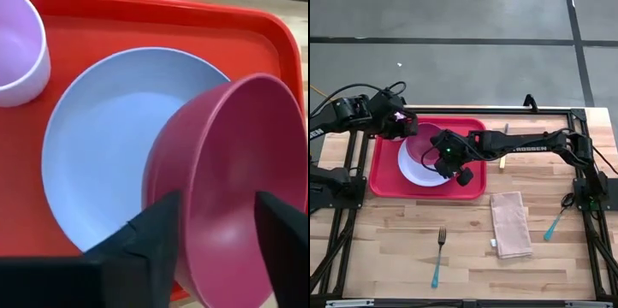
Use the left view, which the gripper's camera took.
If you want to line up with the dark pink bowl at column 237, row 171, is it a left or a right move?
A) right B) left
A
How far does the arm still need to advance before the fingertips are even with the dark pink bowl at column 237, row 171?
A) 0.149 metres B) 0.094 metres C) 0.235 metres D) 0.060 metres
B
